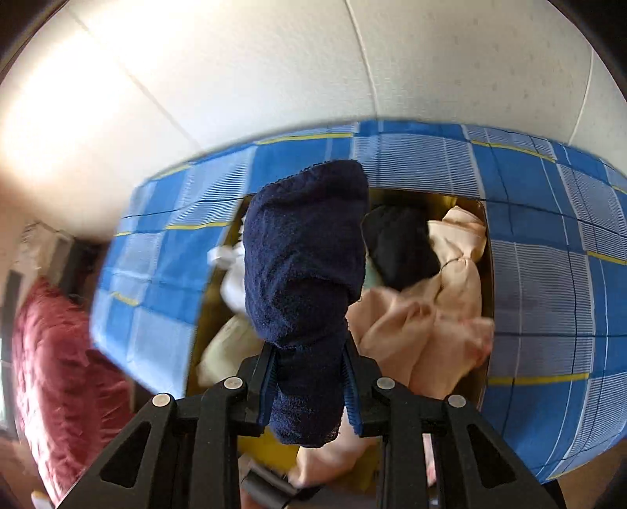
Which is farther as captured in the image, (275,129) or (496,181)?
(275,129)

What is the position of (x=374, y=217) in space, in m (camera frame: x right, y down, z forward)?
(0.069, -0.059, 0.250)

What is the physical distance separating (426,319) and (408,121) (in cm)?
34.3

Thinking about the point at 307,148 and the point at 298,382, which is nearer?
the point at 298,382

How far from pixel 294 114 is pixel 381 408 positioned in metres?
0.477

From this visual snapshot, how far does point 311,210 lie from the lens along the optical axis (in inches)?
3.38

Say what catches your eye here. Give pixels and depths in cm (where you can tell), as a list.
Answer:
- blue checked cover [549, 282]
- open box [486, 274]: 17.5 cm
- navy cloth [304, 266]: 8.3 cm

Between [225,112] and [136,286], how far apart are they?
16.05 inches

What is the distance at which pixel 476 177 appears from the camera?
9.95 inches

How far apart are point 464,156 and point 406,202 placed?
0.160 metres

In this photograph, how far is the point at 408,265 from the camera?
0.713 ft

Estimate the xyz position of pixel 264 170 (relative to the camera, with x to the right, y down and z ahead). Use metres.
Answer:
(-0.079, -0.174, 0.383)

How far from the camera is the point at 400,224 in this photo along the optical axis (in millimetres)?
233

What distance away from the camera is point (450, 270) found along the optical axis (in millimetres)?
190

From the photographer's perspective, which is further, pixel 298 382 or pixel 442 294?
pixel 442 294

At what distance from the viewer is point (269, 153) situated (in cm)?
39.5

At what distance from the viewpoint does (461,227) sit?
196mm

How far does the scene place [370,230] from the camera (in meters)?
0.251
